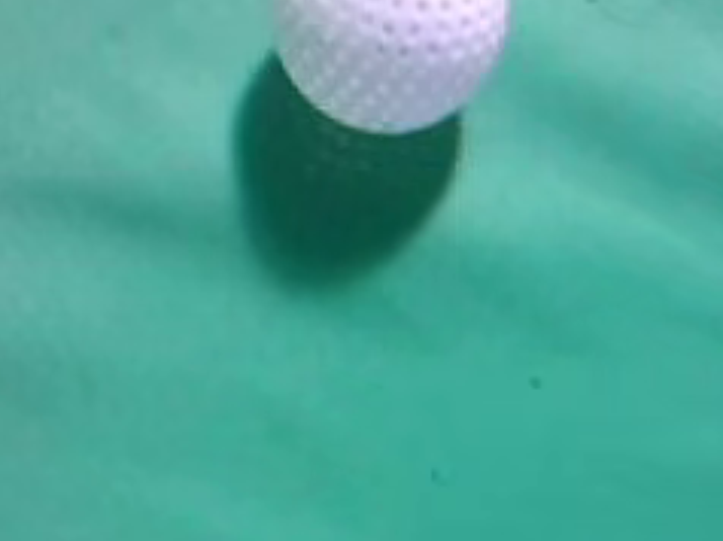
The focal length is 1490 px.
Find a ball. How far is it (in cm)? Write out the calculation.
Position in the image: (393, 7)
Edge pixels: (277, 6), (505, 6)
Size in pixels = 505 − 277 = 228 px
Actual size ≈ 3.8 cm
Depth = focal length × actual size ÷ size in pixels = 1490 × 3.8 ÷ 228 = 24.8 cm
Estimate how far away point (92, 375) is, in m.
0.261
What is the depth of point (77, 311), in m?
0.263
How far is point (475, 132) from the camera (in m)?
0.273
